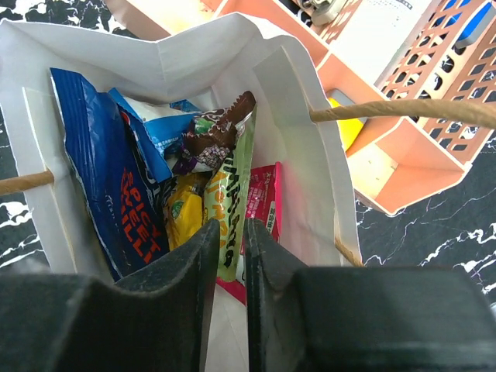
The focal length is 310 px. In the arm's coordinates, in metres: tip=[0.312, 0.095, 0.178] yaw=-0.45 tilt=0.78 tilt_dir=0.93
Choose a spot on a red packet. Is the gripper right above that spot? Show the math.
Red packet: at (264, 201)
Where the gripper would land: (225, 214)
Offset right in the picture ~ 0.026 m
Offset up in the picture ~ 0.005 m
Picture right, in the arm's axes = (cos(yaw), sin(yaw)) = (cos(-0.45), sin(-0.45)) = (0.900, -0.435)
Picture up, in the arm's axes = (-sin(yaw), cos(yaw)) = (0.435, 0.900)
Move = offset right * picture right + offset up * picture up = 0.026 * (0.900, -0.435) + 0.005 * (0.435, 0.900) = (0.026, -0.007) m
Goal = tip + move = (0.312, 0.095) + (0.026, -0.007) = (0.338, 0.088) m
Length of the move = sqrt(0.026**2 + (-0.007)**2) = 0.027 m
Lined up (within 0.02 m)? 0.027 >= 0.02, so no
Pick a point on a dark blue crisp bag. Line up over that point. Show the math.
Dark blue crisp bag: at (121, 191)
Where the gripper would land: (225, 214)
Offset right in the picture ~ -0.055 m
Offset up in the picture ~ 0.013 m
Picture right, in the arm's axes = (cos(yaw), sin(yaw)) = (cos(-0.45), sin(-0.45)) = (0.900, -0.435)
Picture up, in the arm's axes = (-sin(yaw), cos(yaw)) = (0.435, 0.900)
Move = offset right * picture right + offset up * picture up = -0.055 * (0.900, -0.435) + 0.013 * (0.435, 0.900) = (-0.044, 0.036) m
Goal = tip + move = (0.312, 0.095) + (-0.044, 0.036) = (0.268, 0.131) m
Length of the move = sqrt((-0.044)**2 + 0.036**2) = 0.057 m
Lined up already (within 0.02 m)? 0.057 >= 0.02, so no
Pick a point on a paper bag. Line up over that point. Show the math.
Paper bag: at (233, 54)
Where the gripper would land: (225, 214)
Offset right in the picture ~ 0.000 m
Offset up in the picture ~ 0.078 m
Picture right, in the arm's axes = (cos(yaw), sin(yaw)) = (cos(-0.45), sin(-0.45)) = (0.900, -0.435)
Picture up, in the arm's axes = (-sin(yaw), cos(yaw)) = (0.435, 0.900)
Move = offset right * picture right + offset up * picture up = 0.000 * (0.900, -0.435) + 0.078 * (0.435, 0.900) = (0.034, 0.070) m
Goal = tip + move = (0.312, 0.095) + (0.034, 0.070) = (0.346, 0.165) m
Length of the move = sqrt(0.034**2 + 0.070**2) = 0.078 m
Lined up already (within 0.02 m)? 0.078 >= 0.02, so no
